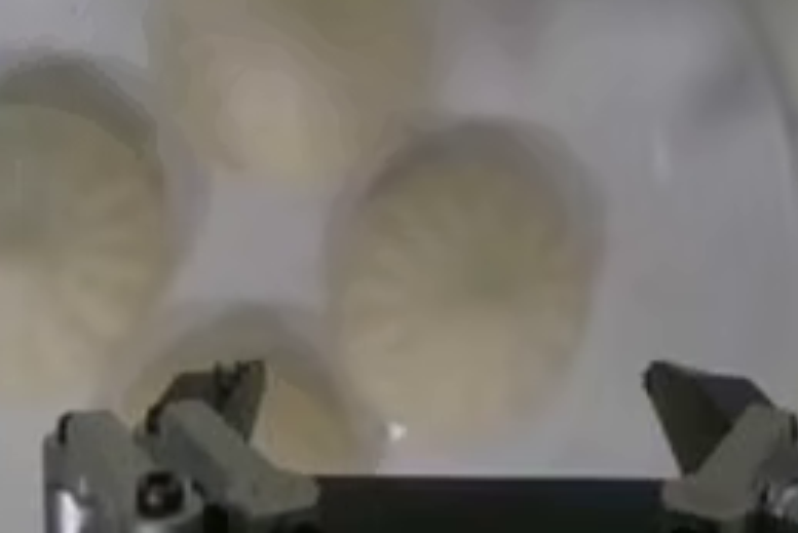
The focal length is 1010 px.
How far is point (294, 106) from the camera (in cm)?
29.8
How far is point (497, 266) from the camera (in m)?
0.309
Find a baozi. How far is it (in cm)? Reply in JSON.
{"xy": [294, 20], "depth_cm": 29.6}
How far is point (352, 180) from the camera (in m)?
0.302
